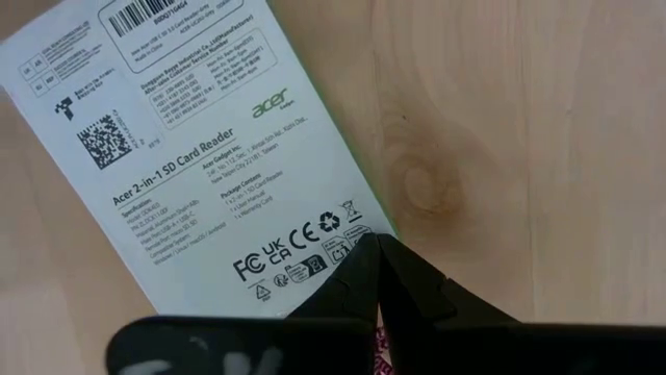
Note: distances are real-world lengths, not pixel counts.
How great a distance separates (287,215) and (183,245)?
0.033m

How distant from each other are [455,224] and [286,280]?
0.057 meters

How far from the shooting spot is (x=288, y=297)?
103mm

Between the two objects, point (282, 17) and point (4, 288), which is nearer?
point (282, 17)

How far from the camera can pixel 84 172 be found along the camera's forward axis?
10.0cm

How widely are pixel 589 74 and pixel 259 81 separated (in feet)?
0.318

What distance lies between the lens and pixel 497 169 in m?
0.106

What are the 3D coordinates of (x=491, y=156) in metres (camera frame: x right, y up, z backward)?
(0.049, 0.011, -0.106)

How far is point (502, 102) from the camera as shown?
4.04 inches

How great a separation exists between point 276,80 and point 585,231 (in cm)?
10.7

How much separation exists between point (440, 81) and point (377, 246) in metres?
0.054

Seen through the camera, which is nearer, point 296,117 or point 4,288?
point 296,117

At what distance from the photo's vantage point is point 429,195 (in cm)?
11.0

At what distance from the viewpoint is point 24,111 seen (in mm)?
98

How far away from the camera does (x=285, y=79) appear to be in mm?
95

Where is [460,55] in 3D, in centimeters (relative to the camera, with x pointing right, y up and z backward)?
(3.8, 4.1, -10.2)

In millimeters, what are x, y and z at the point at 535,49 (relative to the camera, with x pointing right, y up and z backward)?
(59, 42, -99)

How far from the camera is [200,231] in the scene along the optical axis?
101 mm

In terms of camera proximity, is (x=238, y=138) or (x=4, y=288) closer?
(x=238, y=138)

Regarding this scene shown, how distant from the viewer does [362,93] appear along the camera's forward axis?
0.107 metres

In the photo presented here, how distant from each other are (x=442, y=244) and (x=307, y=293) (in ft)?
0.155
